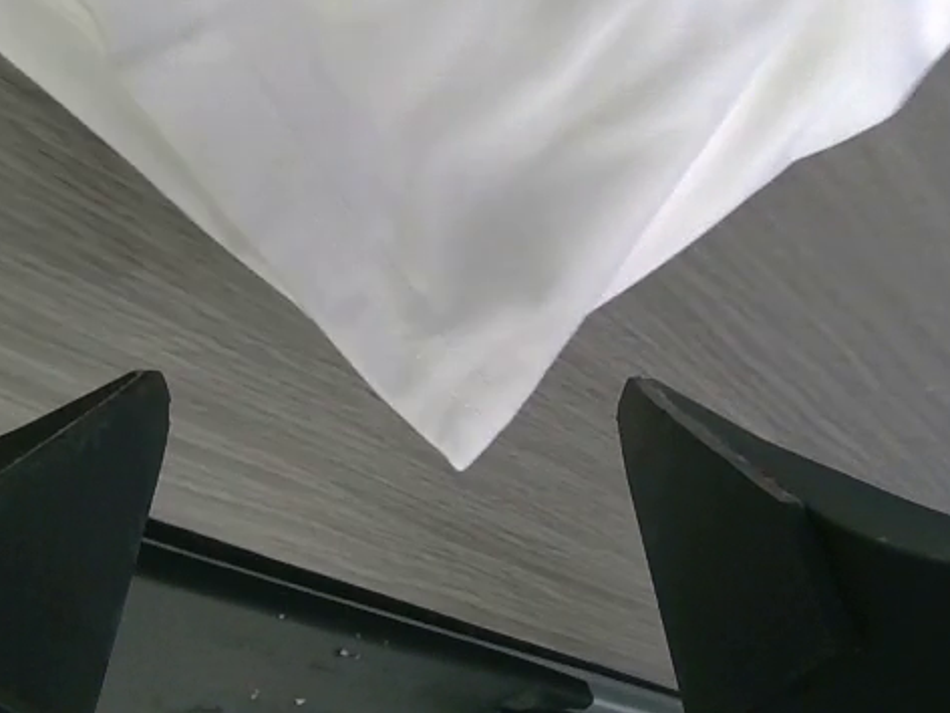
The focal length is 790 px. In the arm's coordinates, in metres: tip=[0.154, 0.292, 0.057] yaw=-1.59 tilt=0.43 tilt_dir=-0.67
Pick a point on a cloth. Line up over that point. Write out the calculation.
Cloth: pixel (455, 69)
Where the gripper would land: (364, 339)
Error right in the picture ≈ 0.021 m
Error up in the picture ≈ 0.052 m
Picture right, in the arm's axes = (cos(yaw), sin(yaw)) = (cos(-1.59), sin(-1.59)) = (-0.019, -1.000)
Picture up, in the arm's axes = (-sin(yaw), cos(yaw)) = (1.000, -0.019)
Move = error right × picture right + error up × picture up = 0.021 × (-0.019, -1.000) + 0.052 × (1.000, -0.019) = (0.052, -0.022) m
Goal = tip + move = (0.154, 0.292) + (0.052, -0.022) = (0.206, 0.270) m
Distance to move = √(0.052² + (-0.022)²) = 0.056 m
Lined up to begin with (within 0.02 m)? 0.056 ≥ 0.02, so no
